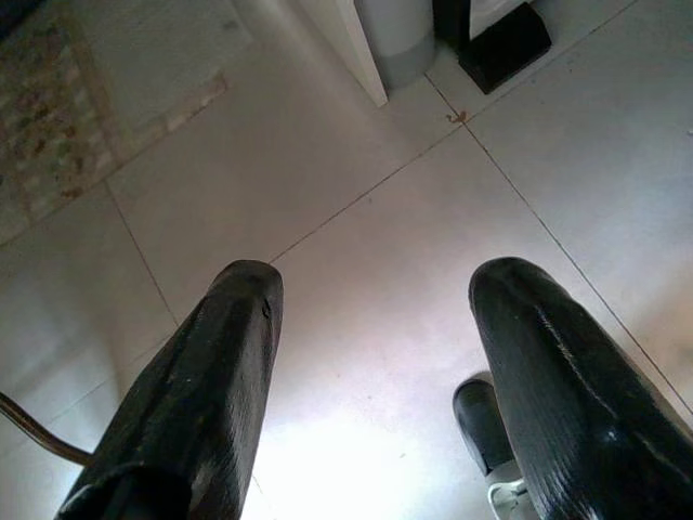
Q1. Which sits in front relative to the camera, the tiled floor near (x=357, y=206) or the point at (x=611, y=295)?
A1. The point at (x=611, y=295), it seems.

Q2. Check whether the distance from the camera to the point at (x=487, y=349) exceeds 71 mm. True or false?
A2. true

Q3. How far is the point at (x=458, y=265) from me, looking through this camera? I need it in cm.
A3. 63.8 cm, roughly.

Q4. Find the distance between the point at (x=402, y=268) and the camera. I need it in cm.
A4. 65.8 cm, roughly.

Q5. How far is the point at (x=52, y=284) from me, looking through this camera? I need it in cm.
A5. I'd estimate 84.3 cm.

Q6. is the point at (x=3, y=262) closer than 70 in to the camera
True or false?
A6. true

